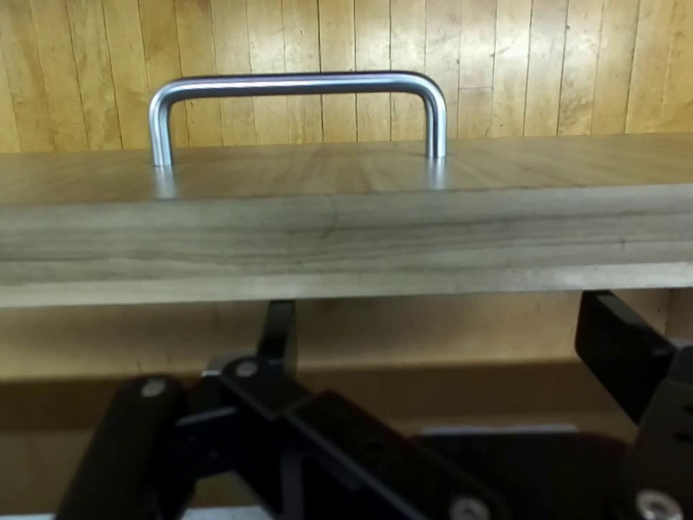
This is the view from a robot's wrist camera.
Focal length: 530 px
The distance from the camera to the metal handle at (x=298, y=84) is 189 mm.
Of pixel (x=392, y=132) and pixel (x=412, y=251), the shallower in depth is pixel (x=412, y=251).
The real-world distance between pixel (x=517, y=74) and pixel (x=392, y=132) is approximately 228 mm.
The camera is separated from pixel (x=39, y=224) by 124 mm.
Seen from the camera, pixel (x=517, y=74) lies further off than pixel (x=548, y=471) by about 802 mm.
Seen from the camera, pixel (x=670, y=357) lies at a depth of 119 mm.
